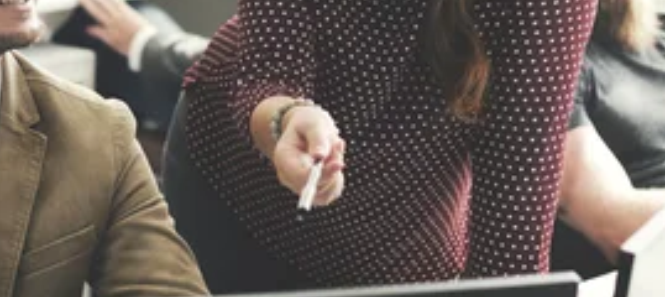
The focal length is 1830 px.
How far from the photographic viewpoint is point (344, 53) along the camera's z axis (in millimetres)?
2147

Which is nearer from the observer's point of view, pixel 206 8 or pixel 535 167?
pixel 535 167

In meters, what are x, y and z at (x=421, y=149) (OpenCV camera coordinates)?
(0.10, 0.00, 2.15)

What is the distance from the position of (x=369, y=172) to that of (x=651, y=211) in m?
0.60

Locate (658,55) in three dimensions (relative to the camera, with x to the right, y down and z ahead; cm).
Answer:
(52, -15, 295)

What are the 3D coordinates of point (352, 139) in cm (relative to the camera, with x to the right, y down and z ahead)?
(2, -1, 216)

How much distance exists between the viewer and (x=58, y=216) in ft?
6.21

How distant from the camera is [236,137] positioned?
2.28m

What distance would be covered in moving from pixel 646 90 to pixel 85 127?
1248mm

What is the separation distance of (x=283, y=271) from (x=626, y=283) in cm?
96

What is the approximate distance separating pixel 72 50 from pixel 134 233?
218 centimetres

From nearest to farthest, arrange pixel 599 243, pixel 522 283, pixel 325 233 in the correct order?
pixel 522 283 < pixel 325 233 < pixel 599 243

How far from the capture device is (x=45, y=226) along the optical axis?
6.20ft

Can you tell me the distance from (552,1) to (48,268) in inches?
24.7

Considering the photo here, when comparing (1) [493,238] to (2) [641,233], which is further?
(1) [493,238]

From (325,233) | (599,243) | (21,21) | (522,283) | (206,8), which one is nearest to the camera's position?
(522,283)

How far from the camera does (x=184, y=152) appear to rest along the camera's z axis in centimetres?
240

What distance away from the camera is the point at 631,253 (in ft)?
4.40

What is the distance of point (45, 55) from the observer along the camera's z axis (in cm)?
398

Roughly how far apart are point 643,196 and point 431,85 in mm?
604

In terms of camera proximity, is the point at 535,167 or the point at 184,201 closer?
the point at 535,167

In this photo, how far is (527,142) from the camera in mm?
2029

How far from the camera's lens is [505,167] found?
2039 millimetres
